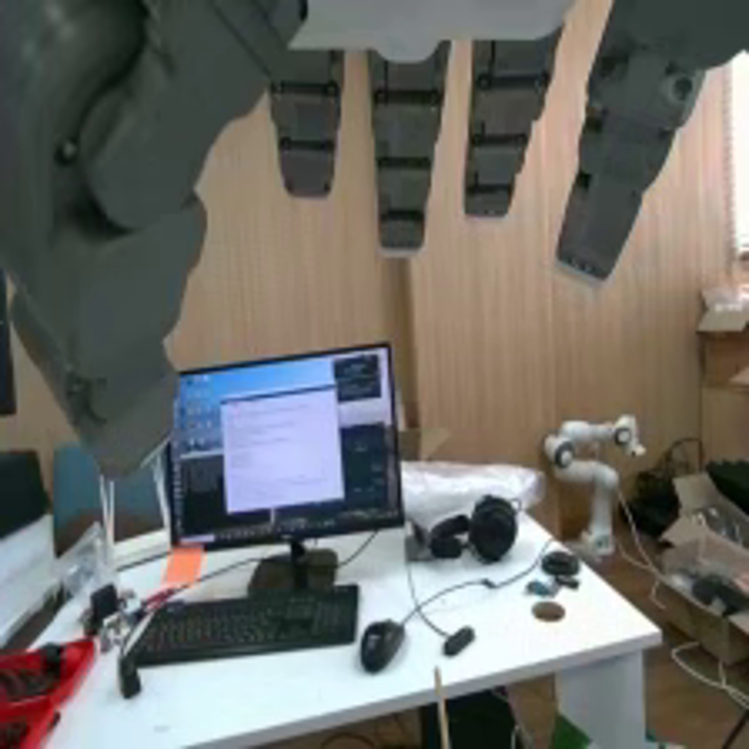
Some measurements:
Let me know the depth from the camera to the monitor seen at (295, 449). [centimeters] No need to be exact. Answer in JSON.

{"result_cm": 107}

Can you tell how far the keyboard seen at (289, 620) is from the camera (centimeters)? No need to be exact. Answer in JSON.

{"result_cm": 91}

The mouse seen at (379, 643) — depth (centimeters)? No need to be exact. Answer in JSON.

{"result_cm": 79}

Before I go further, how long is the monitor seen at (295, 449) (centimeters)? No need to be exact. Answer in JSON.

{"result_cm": 54}

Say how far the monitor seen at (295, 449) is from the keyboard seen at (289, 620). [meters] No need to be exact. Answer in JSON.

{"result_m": 0.29}

